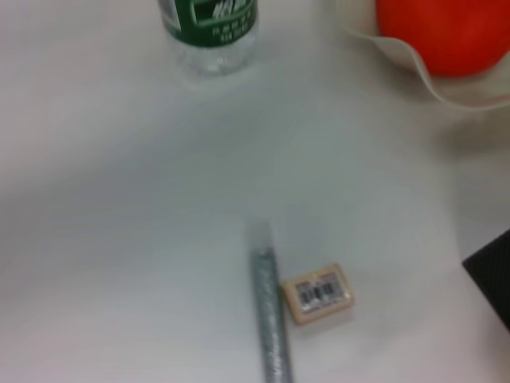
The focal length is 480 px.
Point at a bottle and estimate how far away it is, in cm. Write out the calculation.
Position in the image: (213, 32)
Endpoints: (170, 37), (255, 37)
Apparent size = 255 - 170 = 85 px
True size ≈ 5.2 cm
Distance from the camera = focal length · true size / apparent size = 480 · 5.2 / 85 = 29.4 cm
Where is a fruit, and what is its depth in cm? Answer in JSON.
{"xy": [459, 36], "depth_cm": 27.4}
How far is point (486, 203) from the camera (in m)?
0.281
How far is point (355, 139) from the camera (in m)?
0.297
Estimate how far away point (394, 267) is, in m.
0.265
